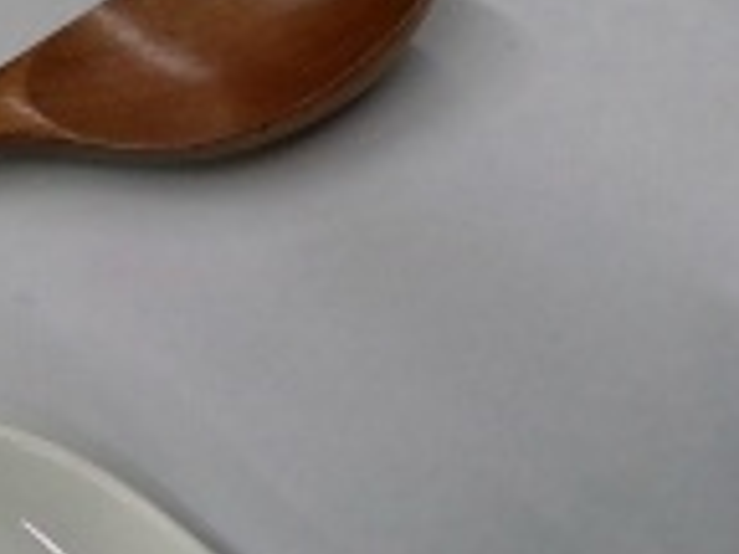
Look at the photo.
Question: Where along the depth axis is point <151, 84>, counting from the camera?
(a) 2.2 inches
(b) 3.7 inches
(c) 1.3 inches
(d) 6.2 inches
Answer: d

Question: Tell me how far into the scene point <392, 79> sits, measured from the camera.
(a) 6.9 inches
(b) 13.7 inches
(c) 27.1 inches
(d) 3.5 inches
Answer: a

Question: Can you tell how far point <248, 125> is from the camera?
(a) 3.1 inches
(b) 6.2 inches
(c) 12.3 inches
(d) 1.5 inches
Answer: b

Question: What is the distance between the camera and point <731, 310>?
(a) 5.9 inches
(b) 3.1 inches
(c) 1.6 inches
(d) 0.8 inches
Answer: a

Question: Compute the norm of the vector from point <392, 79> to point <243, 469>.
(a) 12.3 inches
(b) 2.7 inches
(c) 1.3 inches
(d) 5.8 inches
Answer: b

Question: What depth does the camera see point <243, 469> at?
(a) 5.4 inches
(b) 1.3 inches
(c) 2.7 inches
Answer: a

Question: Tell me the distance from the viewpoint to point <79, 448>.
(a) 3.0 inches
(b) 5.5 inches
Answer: b

